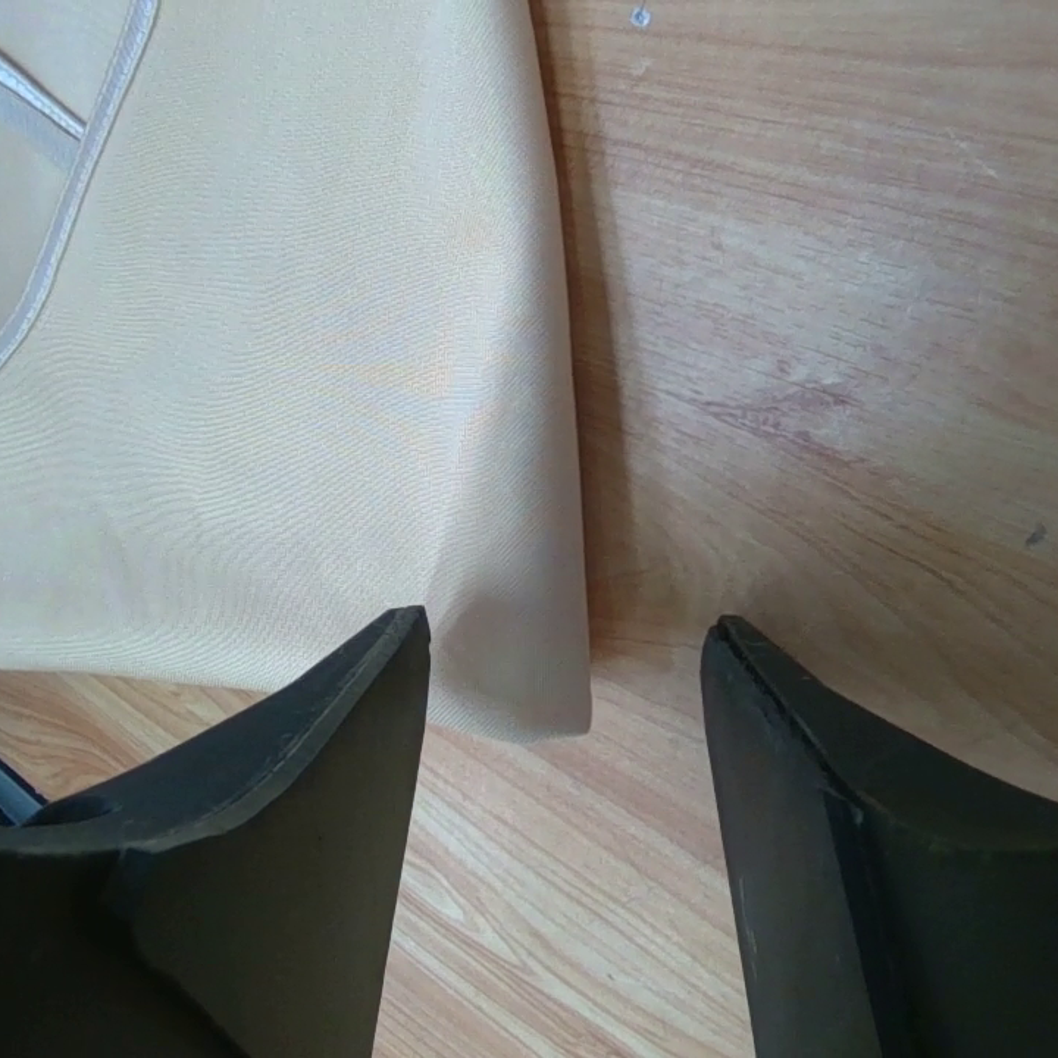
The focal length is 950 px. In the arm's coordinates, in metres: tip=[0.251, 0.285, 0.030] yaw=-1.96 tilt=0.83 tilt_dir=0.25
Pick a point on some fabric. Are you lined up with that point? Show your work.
Fabric: pixel (199, 240)
Spot straight below the gripper: (617, 606)
Gap right in the image: about -0.100 m
Gap up in the image: about 0.064 m
Image right, in the arm's axes = (cos(yaw), sin(yaw)) = (cos(-1.96), sin(-1.96)) = (-0.379, -0.925)
Image up, in the arm's axes = (-sin(yaw), cos(yaw)) = (0.925, -0.379)
Move = gap right * image right + gap up * image up = -0.100 * (-0.379, -0.925) + 0.064 * (0.925, -0.379) = (0.097, 0.068) m
Goal = tip + move = (0.251, 0.285) + (0.097, 0.068) = (0.348, 0.353) m
Length of the move = sqrt(0.097^2 + 0.068^2) = 0.118 m
Lined up (within 0.02 m)? 0.118 >= 0.02, so no
